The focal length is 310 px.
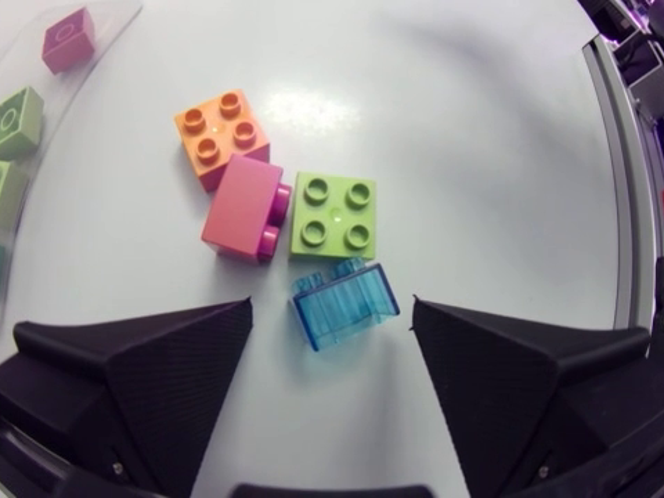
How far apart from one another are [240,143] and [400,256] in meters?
0.084

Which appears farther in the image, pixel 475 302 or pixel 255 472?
pixel 475 302

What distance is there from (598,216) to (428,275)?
17.0 centimetres

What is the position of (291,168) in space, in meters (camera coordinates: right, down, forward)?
(-0.018, -0.036, 0.136)

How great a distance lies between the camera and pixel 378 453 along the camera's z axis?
0.404 feet

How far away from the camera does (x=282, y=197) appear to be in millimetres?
110

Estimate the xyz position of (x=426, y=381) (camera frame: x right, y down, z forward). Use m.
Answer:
(0.044, 0.062, 0.133)

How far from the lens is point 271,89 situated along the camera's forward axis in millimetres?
141

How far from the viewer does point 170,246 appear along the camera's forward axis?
0.121m

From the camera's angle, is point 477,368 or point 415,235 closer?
point 477,368

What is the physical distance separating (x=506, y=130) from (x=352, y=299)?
0.492 ft

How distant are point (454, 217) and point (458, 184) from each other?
0.062ft

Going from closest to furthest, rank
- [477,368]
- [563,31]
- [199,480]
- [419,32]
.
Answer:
1. [477,368]
2. [199,480]
3. [419,32]
4. [563,31]

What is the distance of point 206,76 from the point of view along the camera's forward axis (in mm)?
135

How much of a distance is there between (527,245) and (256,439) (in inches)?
6.77

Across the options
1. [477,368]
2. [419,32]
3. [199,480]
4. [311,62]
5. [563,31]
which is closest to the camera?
[477,368]

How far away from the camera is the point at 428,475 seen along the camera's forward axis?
0.125 m

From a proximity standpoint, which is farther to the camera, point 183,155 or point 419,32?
point 419,32

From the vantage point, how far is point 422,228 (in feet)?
0.472

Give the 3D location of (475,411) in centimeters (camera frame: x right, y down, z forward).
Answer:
(3.6, 4.2, 6.6)

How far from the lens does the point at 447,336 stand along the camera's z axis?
0.084 meters

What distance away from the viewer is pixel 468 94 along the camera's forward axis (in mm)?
166

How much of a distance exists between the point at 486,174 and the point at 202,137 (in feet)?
0.476
